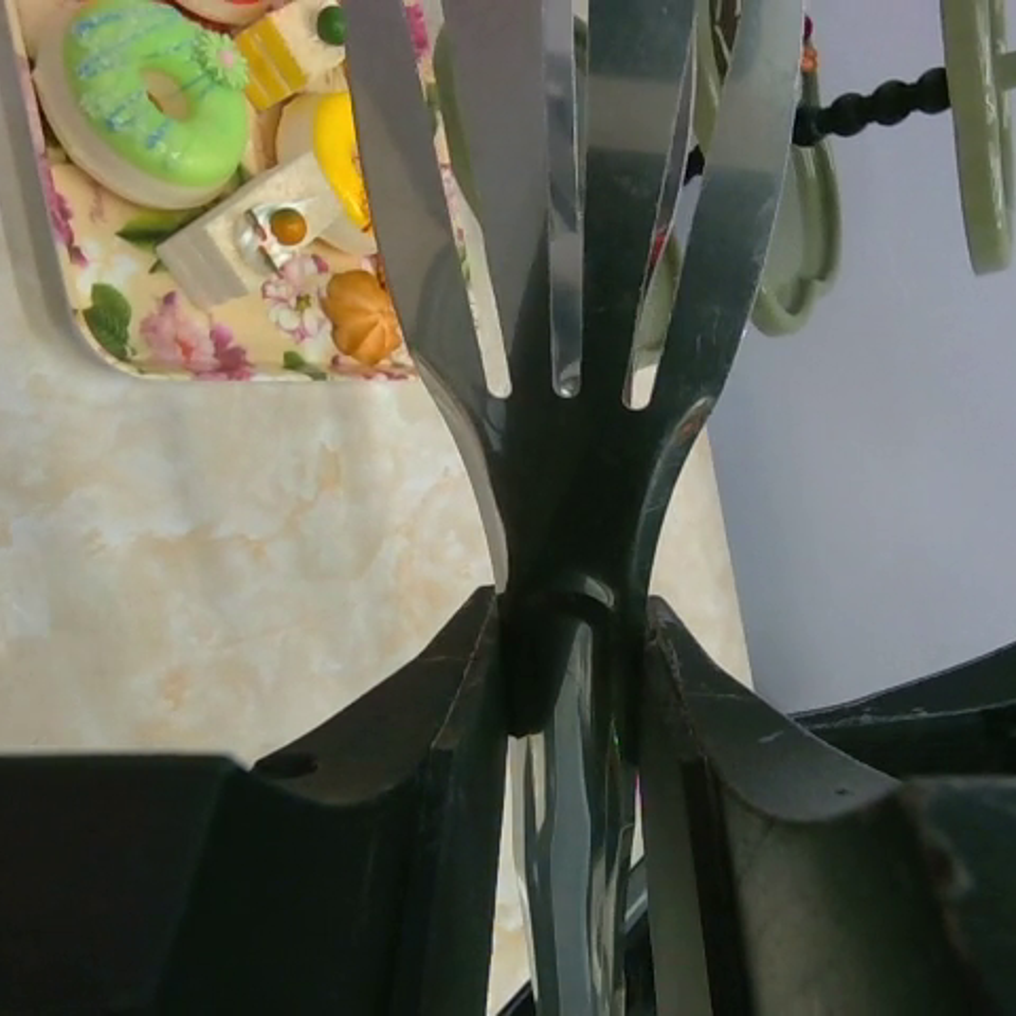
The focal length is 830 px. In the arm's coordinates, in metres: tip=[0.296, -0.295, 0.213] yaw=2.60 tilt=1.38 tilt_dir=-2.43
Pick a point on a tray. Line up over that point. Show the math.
Tray: at (274, 333)
Where the gripper would land: (39, 686)
Gap right in the picture ≈ 0.058 m
Gap up in the picture ≈ 0.149 m
Picture right, in the arm's axes = (cos(yaw), sin(yaw)) = (cos(2.60), sin(2.60)) = (-0.857, 0.516)
Picture up, in the arm's axes = (-sin(yaw), cos(yaw)) = (-0.516, -0.857)
Move = gap right × picture right + gap up × picture up = 0.058 × (-0.857, 0.516) + 0.149 × (-0.516, -0.857) = (-0.127, -0.098) m
Goal = tip + move = (0.296, -0.295) + (-0.127, -0.098) = (0.169, -0.393) m
Length of the move = √((-0.127)² + (-0.098)²) = 0.160 m
Lined up before the move (within 0.02 m)? 0.160 ≥ 0.02, so no
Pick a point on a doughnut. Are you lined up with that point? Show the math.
Doughnut: at (138, 85)
Where the gripper would land: (39, 686)
Gap right in the picture ≈ -0.027 m (measured parallel to the ground, though from here the point appears right of the landing spot)
Gap up in the picture ≈ 0.189 m
Picture right, in the arm's axes = (cos(yaw), sin(yaw)) = (cos(2.60), sin(2.60)) = (-0.857, 0.516)
Picture up, in the arm's axes = (-sin(yaw), cos(yaw)) = (-0.516, -0.857)
Move = gap right × picture right + gap up × picture up = -0.027 × (-0.857, 0.516) + 0.189 × (-0.516, -0.857) = (-0.074, -0.176) m
Goal = tip + move = (0.296, -0.295) + (-0.074, -0.176) = (0.222, -0.471) m
Length of the move = √((-0.074)² + (-0.176)²) = 0.191 m
Lined up (within 0.02 m)? 0.191 ≥ 0.02, so no
